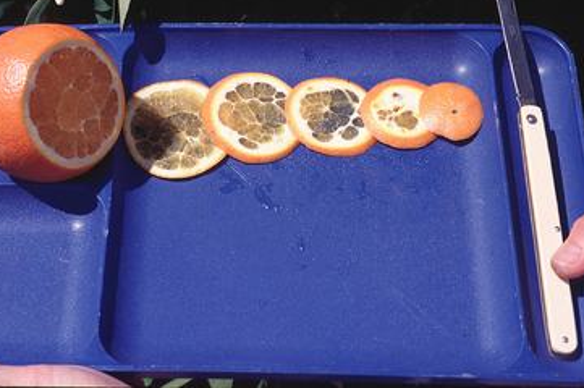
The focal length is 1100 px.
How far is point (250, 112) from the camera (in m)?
0.59
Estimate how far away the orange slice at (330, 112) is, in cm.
58.9
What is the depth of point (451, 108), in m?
0.58
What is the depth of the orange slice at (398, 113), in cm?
58.8
